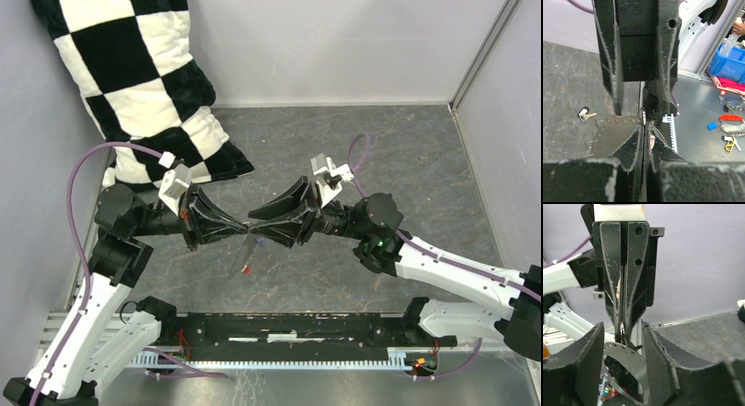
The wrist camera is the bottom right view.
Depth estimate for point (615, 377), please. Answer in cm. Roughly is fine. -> 48cm
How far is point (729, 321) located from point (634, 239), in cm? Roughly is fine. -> 59cm
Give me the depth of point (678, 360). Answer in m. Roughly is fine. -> 0.07m
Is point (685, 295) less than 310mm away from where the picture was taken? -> no
